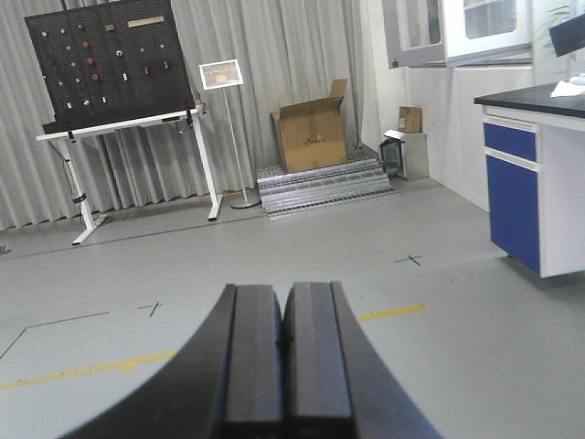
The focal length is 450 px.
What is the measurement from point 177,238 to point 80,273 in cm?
65.2

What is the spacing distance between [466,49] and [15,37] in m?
3.536

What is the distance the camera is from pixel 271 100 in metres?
4.051

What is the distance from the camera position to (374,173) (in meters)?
3.488

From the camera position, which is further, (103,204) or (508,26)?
(103,204)

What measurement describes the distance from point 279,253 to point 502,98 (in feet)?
4.596

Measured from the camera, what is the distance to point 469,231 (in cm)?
249.6

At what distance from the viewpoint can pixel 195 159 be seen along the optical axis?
4045mm

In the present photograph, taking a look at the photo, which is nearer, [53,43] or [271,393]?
[271,393]

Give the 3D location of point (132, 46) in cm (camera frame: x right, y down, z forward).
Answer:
(-103.5, -105.8, 314.2)

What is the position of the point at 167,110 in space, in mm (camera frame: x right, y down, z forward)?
(-830, -644, 3267)

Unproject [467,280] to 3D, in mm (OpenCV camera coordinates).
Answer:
(809, 355, 2004)

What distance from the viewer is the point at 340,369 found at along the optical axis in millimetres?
85

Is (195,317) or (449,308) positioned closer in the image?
(449,308)

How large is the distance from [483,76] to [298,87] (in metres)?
1.846

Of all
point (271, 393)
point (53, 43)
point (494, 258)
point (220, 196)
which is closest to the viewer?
point (271, 393)

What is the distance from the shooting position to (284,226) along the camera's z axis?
307.3 cm

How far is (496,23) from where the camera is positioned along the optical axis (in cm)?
193.7

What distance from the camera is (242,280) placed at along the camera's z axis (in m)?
2.354

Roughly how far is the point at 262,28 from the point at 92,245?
7.302ft

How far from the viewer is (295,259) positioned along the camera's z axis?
251.7 centimetres

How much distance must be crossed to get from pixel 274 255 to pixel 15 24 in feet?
9.720

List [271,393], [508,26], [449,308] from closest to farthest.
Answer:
1. [271,393]
2. [449,308]
3. [508,26]
